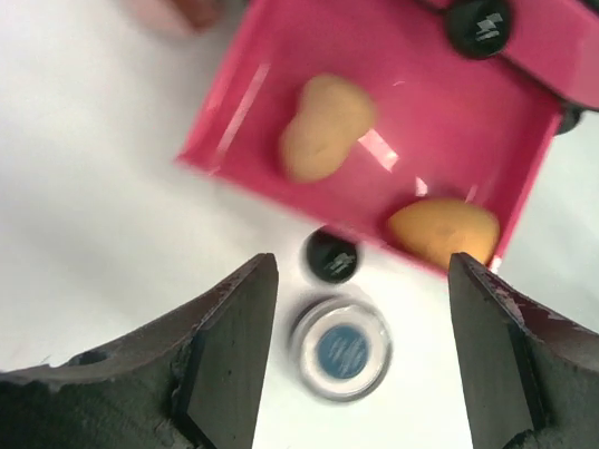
**Question:** Working leftmost-first in the camera view, which should be grasped before the other, the round silver compact or the black knob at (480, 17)?
**Answer:** the round silver compact

**Question:** If you were aiming the camera, would you swing it right or left to put the black knob dead centre?
**Answer:** right

